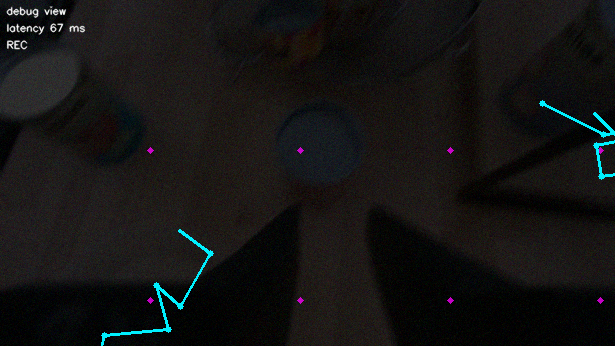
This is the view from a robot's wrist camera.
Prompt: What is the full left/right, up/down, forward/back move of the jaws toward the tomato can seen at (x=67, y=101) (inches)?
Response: 7.1 left, 1.1 up and 4.9 forward

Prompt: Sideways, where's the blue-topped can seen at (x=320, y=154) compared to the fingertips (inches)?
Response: 0.1 left

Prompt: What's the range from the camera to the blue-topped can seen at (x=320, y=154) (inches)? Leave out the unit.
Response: 8.7

